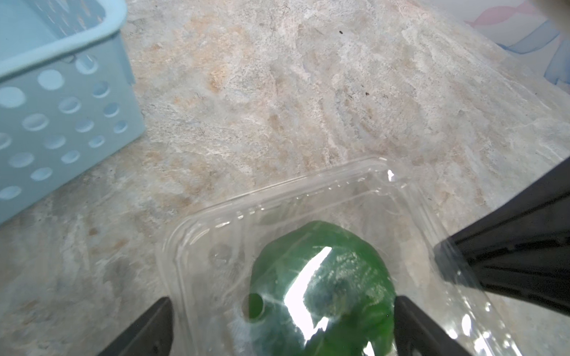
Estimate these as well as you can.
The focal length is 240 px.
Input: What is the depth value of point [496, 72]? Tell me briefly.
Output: The z-distance from the camera to point [496, 72] is 13.1 in.
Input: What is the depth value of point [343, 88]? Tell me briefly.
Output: The z-distance from the camera to point [343, 88] is 9.9 in.
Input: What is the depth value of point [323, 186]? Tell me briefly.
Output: The z-distance from the camera to point [323, 186] is 7.8 in.
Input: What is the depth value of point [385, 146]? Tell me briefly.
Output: The z-distance from the camera to point [385, 146] is 9.2 in.
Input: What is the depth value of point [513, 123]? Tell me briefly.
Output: The z-distance from the camera to point [513, 123] is 11.5 in.
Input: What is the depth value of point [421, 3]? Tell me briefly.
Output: The z-distance from the camera to point [421, 3] is 14.7 in.
